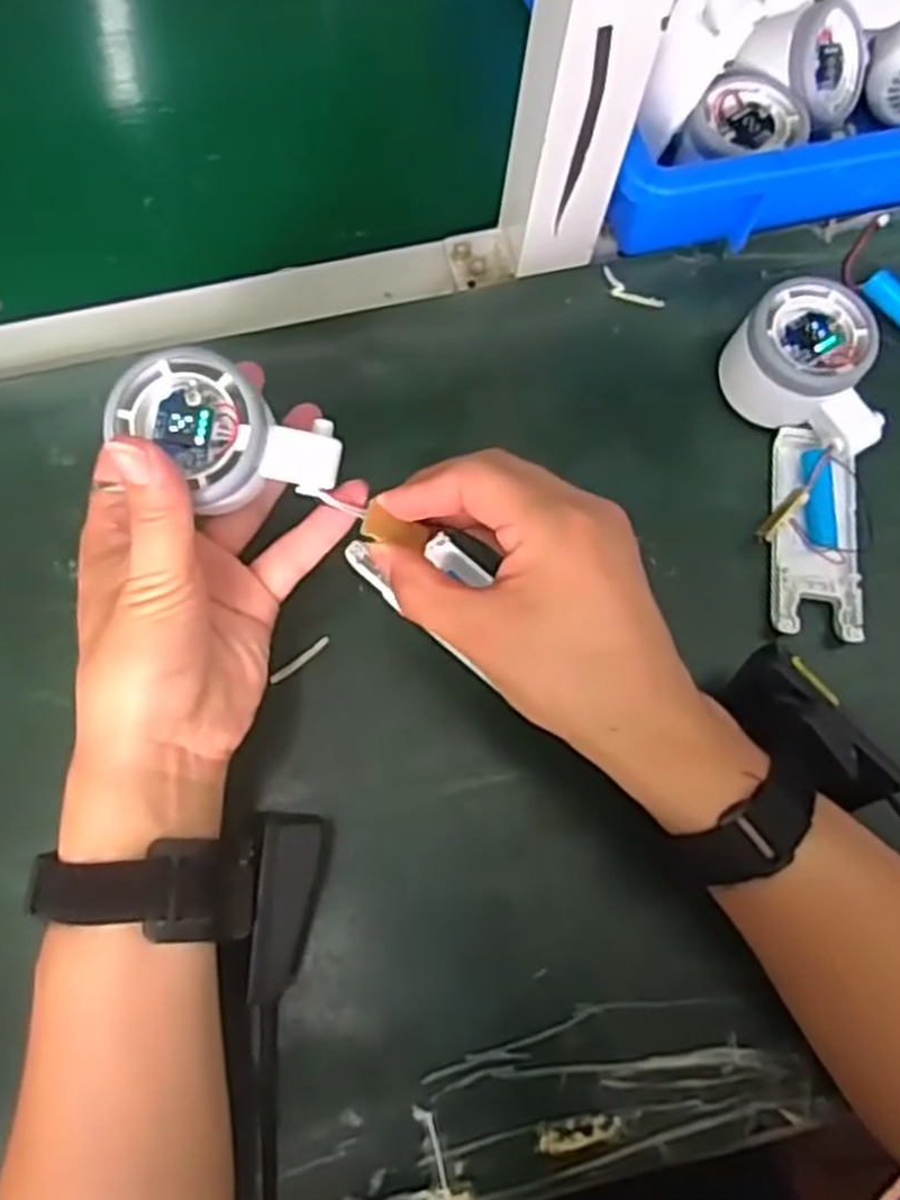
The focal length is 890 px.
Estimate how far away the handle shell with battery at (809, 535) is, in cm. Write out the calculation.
Endpoints: (787, 426), (798, 634)
Real size ≈ 9.9 cm
Size in pixels = √((798 − 787)² + (634 − 426)²) = 208 px
Depth = focal length × real size / size in pixels = 890 × 9.9 / 208 = 42.4 cm
